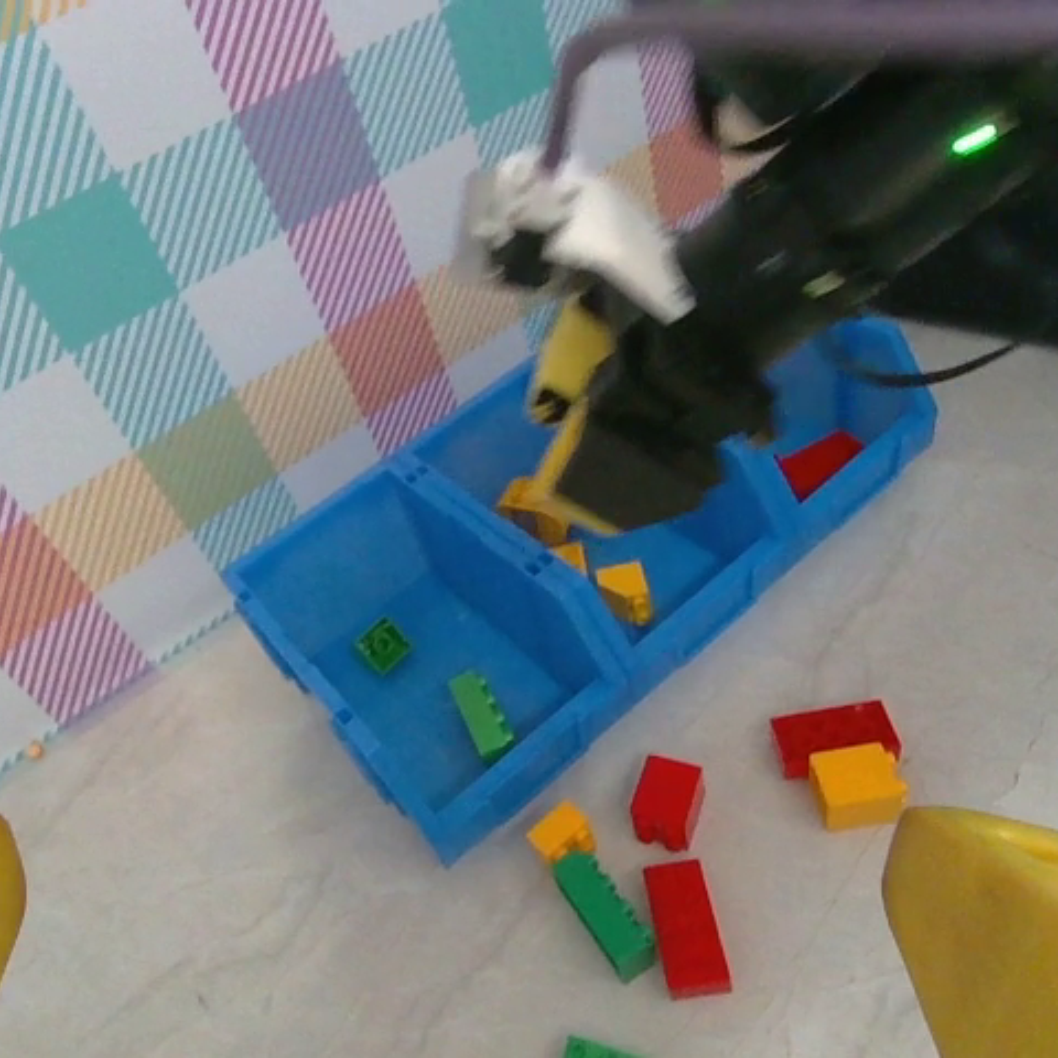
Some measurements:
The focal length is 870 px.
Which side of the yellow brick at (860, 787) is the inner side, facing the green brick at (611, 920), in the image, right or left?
Left
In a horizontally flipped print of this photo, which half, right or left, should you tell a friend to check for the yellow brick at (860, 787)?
Left
